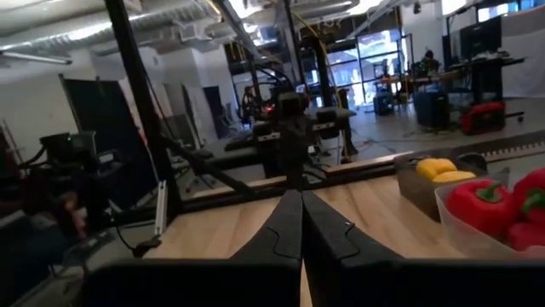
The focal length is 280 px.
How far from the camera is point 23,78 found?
3.555 metres

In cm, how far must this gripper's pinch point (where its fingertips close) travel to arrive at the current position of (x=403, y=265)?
7.2

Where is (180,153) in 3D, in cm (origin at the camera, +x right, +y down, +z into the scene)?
(-25.9, -0.4, 76.4)

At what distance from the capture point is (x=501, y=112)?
12.982 ft

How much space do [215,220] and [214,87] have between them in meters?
4.634

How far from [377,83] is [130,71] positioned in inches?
215.83

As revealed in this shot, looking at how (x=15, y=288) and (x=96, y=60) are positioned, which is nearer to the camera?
(x=15, y=288)

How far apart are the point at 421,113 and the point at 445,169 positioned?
4870 millimetres

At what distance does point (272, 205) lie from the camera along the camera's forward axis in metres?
0.730

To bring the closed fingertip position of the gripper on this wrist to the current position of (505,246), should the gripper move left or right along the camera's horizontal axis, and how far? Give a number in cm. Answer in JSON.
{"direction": "right", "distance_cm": 26.2}

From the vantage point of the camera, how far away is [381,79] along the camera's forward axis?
17.963ft

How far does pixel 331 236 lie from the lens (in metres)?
0.070

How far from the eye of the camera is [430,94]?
4.491m

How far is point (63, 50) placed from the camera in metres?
3.889

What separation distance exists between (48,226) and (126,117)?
228.3cm

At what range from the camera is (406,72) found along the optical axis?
5.333 m

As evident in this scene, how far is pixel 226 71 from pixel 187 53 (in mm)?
745

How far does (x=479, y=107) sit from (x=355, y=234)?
494.8 cm

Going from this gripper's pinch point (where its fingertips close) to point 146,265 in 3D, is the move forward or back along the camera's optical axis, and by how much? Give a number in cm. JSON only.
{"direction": "back", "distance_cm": 7.4}

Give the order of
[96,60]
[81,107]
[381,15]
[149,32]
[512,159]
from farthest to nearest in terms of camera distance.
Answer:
1. [381,15]
2. [149,32]
3. [96,60]
4. [81,107]
5. [512,159]

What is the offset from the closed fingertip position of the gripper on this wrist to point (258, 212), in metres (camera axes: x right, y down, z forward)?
(-0.053, 0.126, 0.596)

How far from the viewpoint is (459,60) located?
4.406 metres

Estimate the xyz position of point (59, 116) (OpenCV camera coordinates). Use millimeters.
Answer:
(-2818, -509, 3595)

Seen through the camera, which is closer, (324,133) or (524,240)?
(524,240)

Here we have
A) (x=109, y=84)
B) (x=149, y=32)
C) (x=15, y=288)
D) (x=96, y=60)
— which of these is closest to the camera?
(x=15, y=288)

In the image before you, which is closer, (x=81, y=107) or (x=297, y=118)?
(x=297, y=118)

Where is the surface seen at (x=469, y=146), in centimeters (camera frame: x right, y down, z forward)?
(243.8, -11.5, 346.1)
